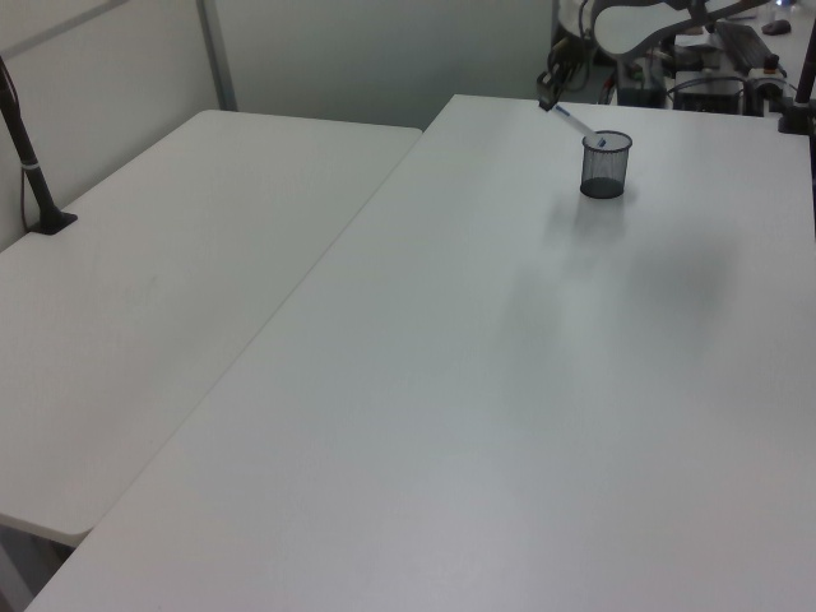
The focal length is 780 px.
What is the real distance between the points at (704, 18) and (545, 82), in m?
0.322
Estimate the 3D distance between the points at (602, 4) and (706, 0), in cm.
14.3
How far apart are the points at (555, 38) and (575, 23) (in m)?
0.063
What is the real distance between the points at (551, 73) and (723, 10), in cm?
34.1
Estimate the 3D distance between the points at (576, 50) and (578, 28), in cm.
4.4
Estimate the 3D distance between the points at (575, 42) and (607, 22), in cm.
16.8
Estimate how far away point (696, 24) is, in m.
1.007
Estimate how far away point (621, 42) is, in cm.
106.6
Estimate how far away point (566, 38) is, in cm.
123.5
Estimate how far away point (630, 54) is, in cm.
107.8
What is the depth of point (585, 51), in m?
1.240
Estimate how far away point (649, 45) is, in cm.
105.9
